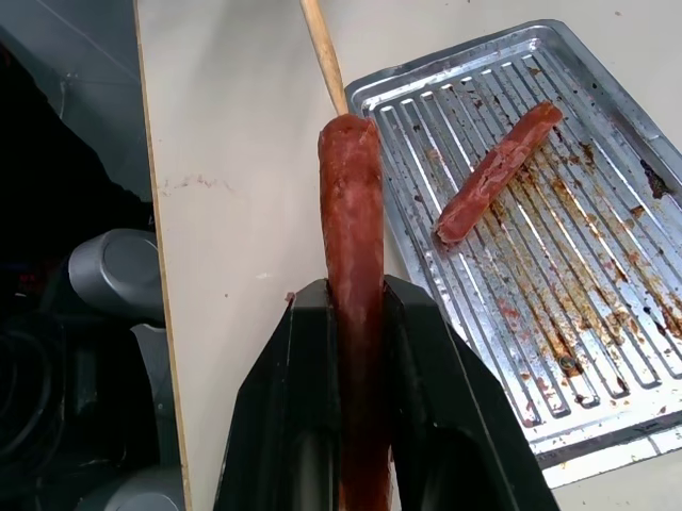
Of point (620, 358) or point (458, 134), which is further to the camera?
point (458, 134)

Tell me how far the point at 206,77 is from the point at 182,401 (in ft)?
0.746

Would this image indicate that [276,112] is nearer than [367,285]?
No

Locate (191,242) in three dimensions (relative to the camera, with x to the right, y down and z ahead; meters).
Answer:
(-0.086, -0.009, 0.252)

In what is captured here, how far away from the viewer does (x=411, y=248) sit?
0.206m

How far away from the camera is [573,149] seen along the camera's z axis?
212mm

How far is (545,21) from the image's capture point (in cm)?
23.7

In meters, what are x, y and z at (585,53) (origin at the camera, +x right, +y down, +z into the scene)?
(0.136, -0.110, 0.224)

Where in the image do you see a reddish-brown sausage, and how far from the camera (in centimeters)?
[351,212], 8.8 centimeters

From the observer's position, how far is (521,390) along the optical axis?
17.5 centimetres

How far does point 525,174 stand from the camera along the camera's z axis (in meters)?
0.211

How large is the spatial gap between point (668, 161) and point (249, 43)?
0.902ft

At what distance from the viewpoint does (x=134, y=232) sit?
0.419m

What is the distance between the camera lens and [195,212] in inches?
10.28

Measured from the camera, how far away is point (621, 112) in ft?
0.679

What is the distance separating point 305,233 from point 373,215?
0.151 meters

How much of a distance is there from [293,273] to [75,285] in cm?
26.3

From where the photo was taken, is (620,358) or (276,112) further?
(276,112)
